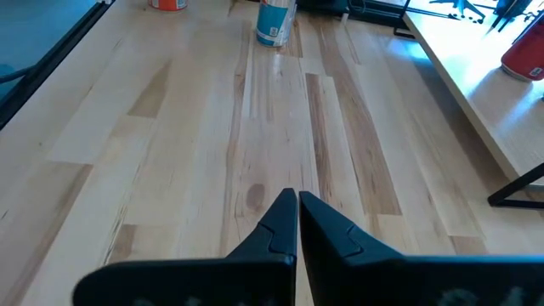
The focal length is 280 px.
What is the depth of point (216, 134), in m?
0.310
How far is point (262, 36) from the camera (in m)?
0.435
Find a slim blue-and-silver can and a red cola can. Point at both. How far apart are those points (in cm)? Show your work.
Slim blue-and-silver can: pixel (269, 30), depth ~ 42.3 cm
Red cola can: pixel (522, 59), depth ~ 41.6 cm
Gap in the image plane ~ 38.9 cm
Depth gap = 42.3 - 41.6 = 0.7 cm
Distance = sqrt(gap in the image plane**2 + depth gap**2) = sqrt(38.9**2 + 0.7**2) = 38.9 cm
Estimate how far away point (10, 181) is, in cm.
23.5
